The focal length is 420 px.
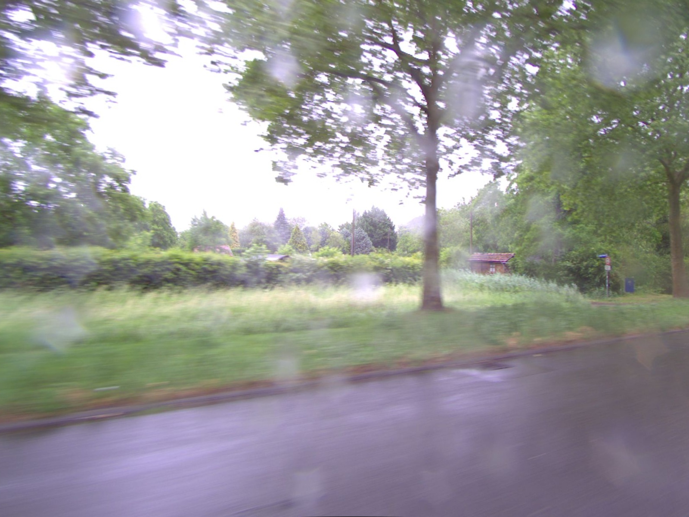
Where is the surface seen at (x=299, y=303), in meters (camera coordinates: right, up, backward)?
(-2.00, -1.91, -18.82)

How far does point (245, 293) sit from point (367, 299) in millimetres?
6069

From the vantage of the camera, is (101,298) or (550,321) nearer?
(550,321)

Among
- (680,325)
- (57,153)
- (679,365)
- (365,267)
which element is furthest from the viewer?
(365,267)

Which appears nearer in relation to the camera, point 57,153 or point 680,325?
point 680,325

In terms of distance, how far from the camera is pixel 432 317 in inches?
321

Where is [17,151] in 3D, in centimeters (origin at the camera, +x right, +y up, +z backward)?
(-1628, 513, -2161)

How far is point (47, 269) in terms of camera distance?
18174 millimetres

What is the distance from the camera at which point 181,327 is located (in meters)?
13.8

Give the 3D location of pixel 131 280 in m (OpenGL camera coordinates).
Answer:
(-9.85, -0.99, -19.94)

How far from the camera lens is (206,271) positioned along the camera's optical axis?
2193cm

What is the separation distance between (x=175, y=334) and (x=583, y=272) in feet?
104

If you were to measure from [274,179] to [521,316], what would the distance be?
30.7 feet

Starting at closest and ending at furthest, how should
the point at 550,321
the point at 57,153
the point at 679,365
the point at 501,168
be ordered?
1. the point at 679,365
2. the point at 550,321
3. the point at 501,168
4. the point at 57,153

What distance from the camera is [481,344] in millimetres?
7103

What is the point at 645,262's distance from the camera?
116 feet

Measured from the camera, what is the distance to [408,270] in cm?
3134

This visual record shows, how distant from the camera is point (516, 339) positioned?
24.7ft

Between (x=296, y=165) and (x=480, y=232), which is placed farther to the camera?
(x=480, y=232)

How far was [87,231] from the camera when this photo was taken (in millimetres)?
23337

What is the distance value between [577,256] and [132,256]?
102 ft

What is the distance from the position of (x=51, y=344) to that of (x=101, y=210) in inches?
498

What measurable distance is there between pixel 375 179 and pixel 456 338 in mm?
12384
